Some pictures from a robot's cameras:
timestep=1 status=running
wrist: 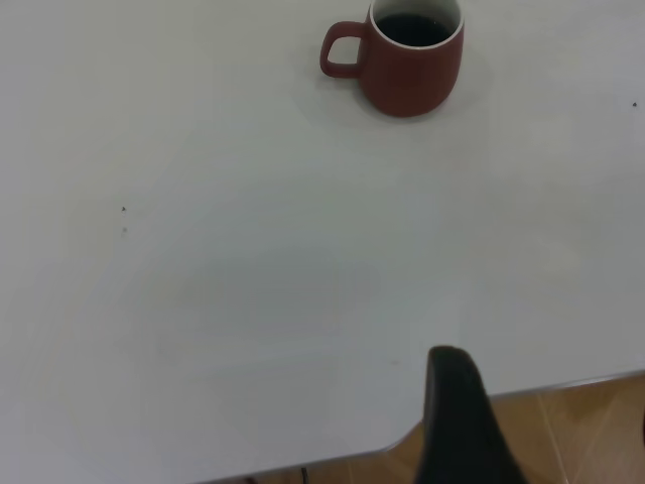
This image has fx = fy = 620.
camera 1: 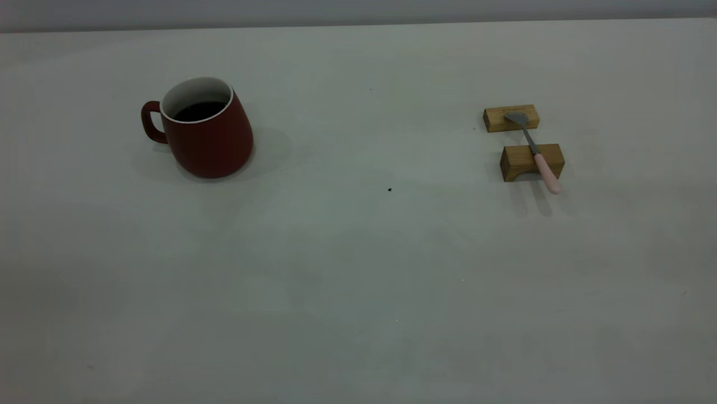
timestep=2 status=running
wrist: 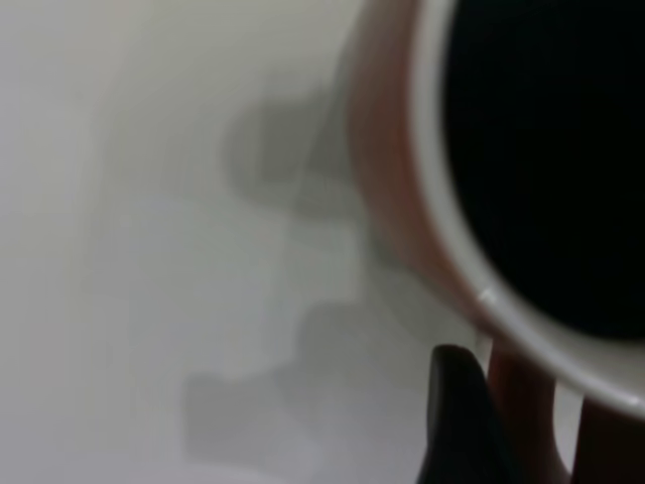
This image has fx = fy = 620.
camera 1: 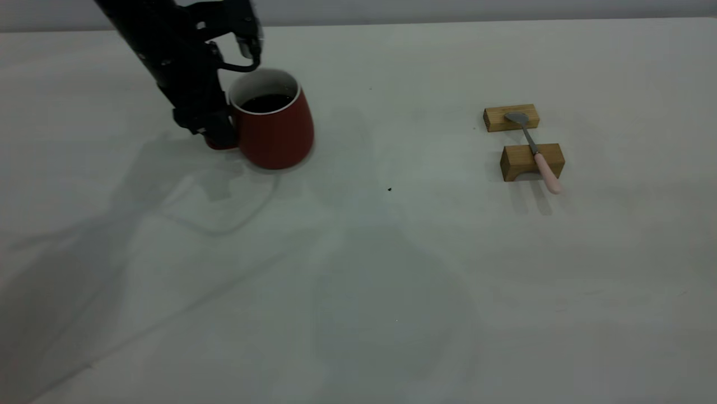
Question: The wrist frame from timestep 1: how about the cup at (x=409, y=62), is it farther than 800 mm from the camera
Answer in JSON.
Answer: {"answer": false}

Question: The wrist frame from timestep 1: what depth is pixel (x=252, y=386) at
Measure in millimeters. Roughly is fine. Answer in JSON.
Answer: {"answer_mm": 462}

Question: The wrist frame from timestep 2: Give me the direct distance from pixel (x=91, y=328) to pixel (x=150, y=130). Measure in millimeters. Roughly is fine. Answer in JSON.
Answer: {"answer_mm": 57}

